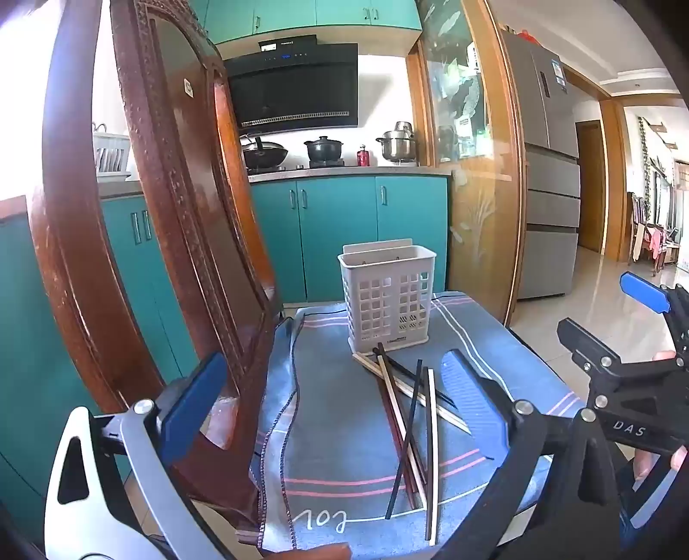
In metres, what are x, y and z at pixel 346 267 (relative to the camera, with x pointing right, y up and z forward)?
(0.018, 0.014, 0.364)

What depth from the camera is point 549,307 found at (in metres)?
1.274

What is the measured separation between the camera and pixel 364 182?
132.7 centimetres

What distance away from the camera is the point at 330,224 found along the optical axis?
1.400 m

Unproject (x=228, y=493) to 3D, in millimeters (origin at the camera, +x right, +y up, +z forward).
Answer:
(-80, -164, 139)

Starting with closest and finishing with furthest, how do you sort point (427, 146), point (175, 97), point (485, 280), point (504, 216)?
point (175, 97) → point (504, 216) → point (485, 280) → point (427, 146)

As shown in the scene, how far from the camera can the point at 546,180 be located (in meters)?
1.136

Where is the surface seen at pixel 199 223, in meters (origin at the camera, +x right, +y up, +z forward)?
(-0.129, 0.052, 0.229)

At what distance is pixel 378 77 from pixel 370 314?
6.382 feet

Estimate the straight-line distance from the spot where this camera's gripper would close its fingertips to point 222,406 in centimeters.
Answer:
15.8

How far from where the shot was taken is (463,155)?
1.151m

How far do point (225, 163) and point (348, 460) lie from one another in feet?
1.485

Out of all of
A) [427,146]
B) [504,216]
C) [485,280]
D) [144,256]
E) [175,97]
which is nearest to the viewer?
[175,97]

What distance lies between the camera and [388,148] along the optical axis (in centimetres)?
160.6

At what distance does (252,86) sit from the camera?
132.8 cm

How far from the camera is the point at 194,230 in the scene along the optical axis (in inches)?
8.41

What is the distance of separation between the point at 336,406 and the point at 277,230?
1209 mm

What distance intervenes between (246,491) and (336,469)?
96mm

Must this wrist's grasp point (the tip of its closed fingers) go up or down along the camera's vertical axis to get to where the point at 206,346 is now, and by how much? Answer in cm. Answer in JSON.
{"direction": "down", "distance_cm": 2.7}

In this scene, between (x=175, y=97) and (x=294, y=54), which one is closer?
(x=175, y=97)

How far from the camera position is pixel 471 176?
1.107m

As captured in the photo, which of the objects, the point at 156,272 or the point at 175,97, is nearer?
the point at 175,97

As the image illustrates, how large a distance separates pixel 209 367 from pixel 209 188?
0.246 m

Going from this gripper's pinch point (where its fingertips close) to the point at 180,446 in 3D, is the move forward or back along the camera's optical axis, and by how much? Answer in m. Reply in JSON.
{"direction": "back", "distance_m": 0.067}

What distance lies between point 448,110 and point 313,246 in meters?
1.134

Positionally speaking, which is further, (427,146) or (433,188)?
(427,146)

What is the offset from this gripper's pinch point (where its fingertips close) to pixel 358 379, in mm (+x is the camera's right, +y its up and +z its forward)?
(35, -110, 227)
